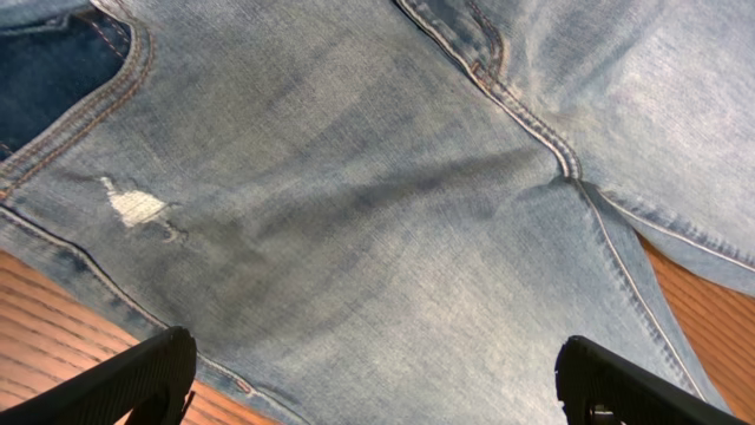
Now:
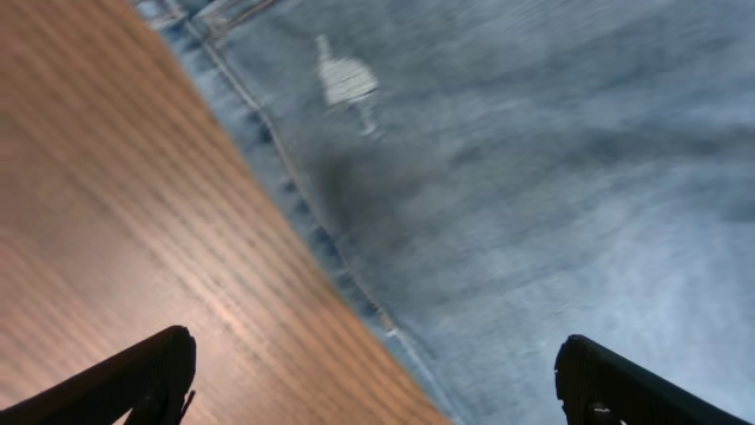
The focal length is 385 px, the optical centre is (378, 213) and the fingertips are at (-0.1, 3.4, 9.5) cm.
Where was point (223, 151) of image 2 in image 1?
[44, 287]
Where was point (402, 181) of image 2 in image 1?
[216, 267]
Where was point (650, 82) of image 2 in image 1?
[379, 148]
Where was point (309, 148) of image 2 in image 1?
[122, 265]
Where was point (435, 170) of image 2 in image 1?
[242, 251]
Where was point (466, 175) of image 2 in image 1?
[269, 247]
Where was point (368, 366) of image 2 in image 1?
out of view
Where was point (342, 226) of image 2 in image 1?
[175, 318]
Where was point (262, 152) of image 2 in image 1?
[81, 280]
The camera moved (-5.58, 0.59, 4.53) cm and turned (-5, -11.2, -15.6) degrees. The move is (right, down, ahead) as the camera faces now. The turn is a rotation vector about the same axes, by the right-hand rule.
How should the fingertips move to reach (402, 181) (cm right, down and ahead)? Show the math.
Same point in image 1: (216, 267)
Lens distortion: small
With the camera's turn undone = (216, 267) rotated by (5, 11.2, 15.6) degrees = (295, 198)
Disparity in x = 295 − 402 = -107 px
Pixels from centre = 295 − 378 = -83 px
Depth = (focal length × move right − pixels from centre × move ahead) / disparity = (385 × (-5.58) − (-83) × 4.53) / (-107) = (-2148.3 − (-375.99)) / (-107) = -1772.31 / (-107) = 16.6 cm
Right of the camera = (x − centre x) × depth / focal length = (402 − 378) × 16.6 / 385 = 1.0 cm
Down from the camera = (y − centre y) × depth / focal length = (181 − 213) × 16.6 / 385 = -1.4 cm
From the fingertips = (right, down, depth) − fingertips = (1.0, -1.4, 16.6) − (-0.1, 3.4, 9.5) = (1.1, -4.8, 7.1) cm
If I closed now, would that point be between the fingertips? no
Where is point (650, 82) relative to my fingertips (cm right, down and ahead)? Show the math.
Same point in image 1: (379, 148)
Lens distortion: small
With the camera's turn undone = (379, 148) rotated by (5, 11.2, 15.6) degrees = (478, 124)
Disparity in x = 478 − 650 = -172 px
Pixels from centre = 478 − 378 = 100 px
Depth = (focal length × move right − pixels from centre × move ahead) / disparity = (385 × (-5.58) − 100 × 4.53) / (-172) = (-2148.3 − 453) / (-172) = -2601.3 / (-172) = 15.1 cm
Right of the camera = (x − centre x) × depth / focal length = (650 − 378) × 15.1 / 385 = 10.7 cm
Down from the camera = (y − centre y) × depth / focal length = (82 − 213) × 15.1 / 385 = -5.1 cm
From the fingertips = (right, down, depth) − fingertips = (10.7, -5.1, 15.1) − (-0.1, 3.4, 9.5) = (10.8, -8.5, 5.6) cm
If I closed now, would that point be between the fingertips? no
